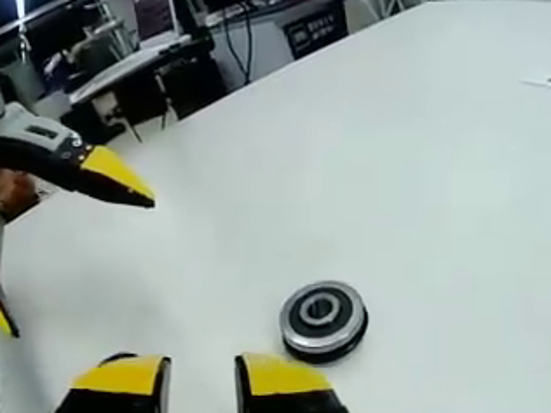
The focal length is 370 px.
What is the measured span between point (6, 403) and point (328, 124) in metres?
0.39

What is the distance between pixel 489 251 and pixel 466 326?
0.177ft

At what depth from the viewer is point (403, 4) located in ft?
6.40

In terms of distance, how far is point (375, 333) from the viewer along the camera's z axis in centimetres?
17.5

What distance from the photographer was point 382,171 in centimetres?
29.3

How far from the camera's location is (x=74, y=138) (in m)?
0.20

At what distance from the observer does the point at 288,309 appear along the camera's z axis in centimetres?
18.2

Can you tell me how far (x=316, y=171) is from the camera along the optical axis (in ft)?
1.06

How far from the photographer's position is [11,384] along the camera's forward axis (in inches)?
7.44

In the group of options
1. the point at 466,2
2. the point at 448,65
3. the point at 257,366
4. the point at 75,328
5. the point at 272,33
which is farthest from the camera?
the point at 272,33

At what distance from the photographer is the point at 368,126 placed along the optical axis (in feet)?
1.20

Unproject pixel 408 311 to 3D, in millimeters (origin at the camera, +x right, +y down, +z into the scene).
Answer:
(71, 54, 180)

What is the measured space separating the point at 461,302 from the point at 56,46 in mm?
3946

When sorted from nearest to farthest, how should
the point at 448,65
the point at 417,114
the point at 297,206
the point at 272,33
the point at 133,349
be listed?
the point at 133,349 < the point at 297,206 < the point at 417,114 < the point at 448,65 < the point at 272,33

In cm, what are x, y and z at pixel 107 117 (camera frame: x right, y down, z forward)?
(-157.4, -84.7, 317.2)

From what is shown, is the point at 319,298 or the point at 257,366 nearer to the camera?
the point at 257,366

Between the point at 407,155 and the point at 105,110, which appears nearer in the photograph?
the point at 407,155

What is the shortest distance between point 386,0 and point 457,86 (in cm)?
197.0

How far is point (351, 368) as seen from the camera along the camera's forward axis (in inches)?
6.40

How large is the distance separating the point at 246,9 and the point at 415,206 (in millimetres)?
2413

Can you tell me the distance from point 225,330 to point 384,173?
0.567ft

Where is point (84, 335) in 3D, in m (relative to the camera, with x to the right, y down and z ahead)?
(-0.128, 0.093, 0.222)
